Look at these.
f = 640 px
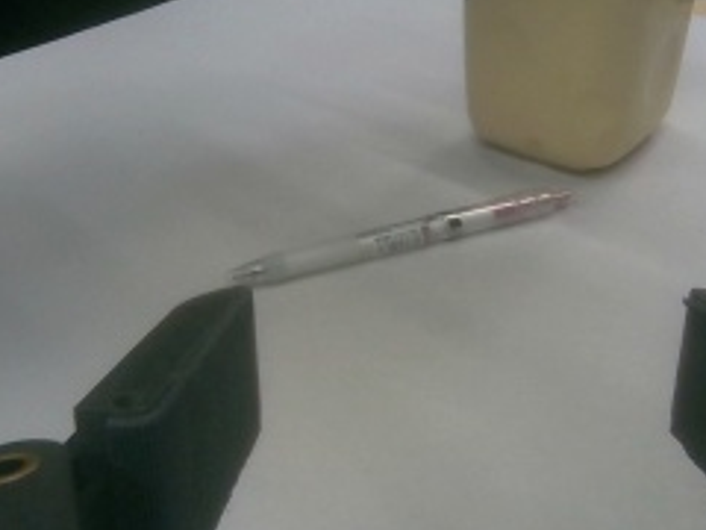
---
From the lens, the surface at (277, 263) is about twenty-six centimetres away.
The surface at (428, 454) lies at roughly nineteen centimetres from the camera.
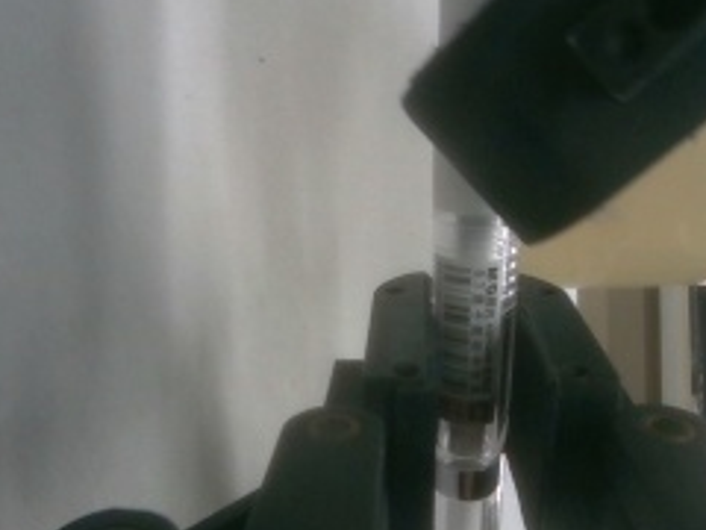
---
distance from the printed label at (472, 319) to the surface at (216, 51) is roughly seven centimetres
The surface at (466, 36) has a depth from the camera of six centimetres.
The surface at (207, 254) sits eleven centimetres from the camera.
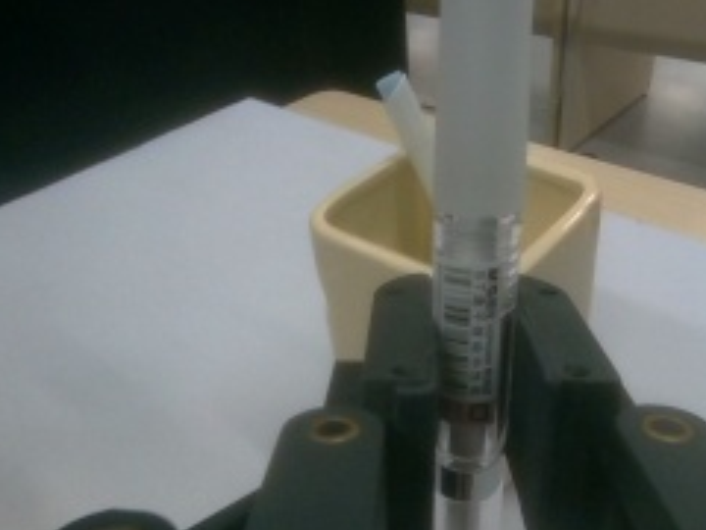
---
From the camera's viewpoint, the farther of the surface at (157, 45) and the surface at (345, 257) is the surface at (157, 45).
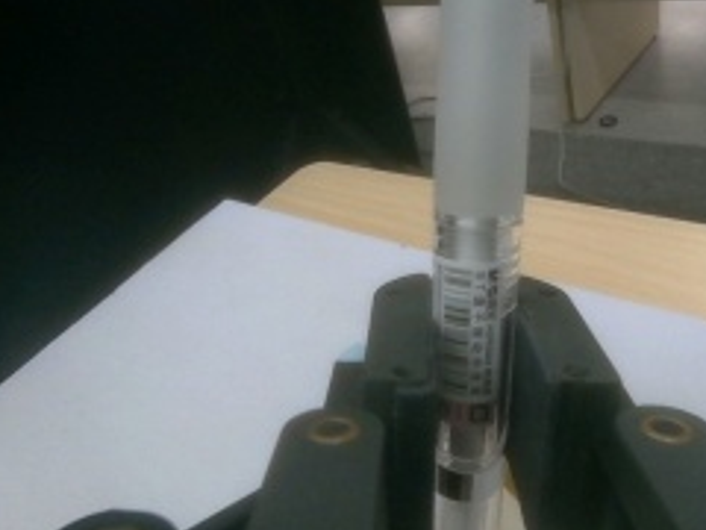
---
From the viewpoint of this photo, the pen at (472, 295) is eight centimetres away.
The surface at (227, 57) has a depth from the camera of one hundred six centimetres.
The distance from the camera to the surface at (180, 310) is forty-five centimetres.
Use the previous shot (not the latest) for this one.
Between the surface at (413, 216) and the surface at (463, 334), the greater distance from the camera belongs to the surface at (413, 216).
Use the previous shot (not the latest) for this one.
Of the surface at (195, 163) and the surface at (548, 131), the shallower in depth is the surface at (195, 163).
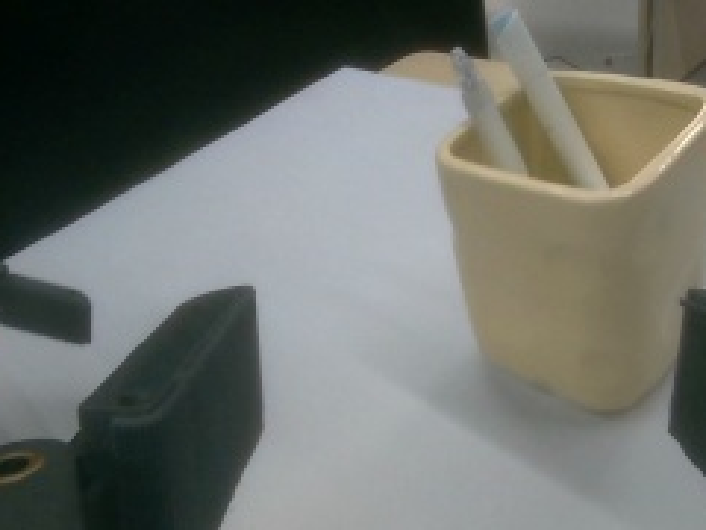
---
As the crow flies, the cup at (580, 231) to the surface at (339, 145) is thirty-four centimetres.
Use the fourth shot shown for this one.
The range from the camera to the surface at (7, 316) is seventy-eight centimetres.
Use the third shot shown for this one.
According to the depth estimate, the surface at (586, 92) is one hundred eighty centimetres from the camera.
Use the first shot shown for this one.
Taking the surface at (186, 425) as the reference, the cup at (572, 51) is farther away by eighteen centimetres.
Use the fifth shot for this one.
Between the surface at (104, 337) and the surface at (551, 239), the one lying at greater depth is the surface at (104, 337).
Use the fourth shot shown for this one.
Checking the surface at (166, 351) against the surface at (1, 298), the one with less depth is the surface at (166, 351).
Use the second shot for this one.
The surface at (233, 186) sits twelve centimetres from the camera.
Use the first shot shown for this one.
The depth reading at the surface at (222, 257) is twenty-eight centimetres.
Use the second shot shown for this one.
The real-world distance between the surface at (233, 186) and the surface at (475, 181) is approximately six centimetres.
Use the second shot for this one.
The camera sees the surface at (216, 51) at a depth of twelve centimetres.
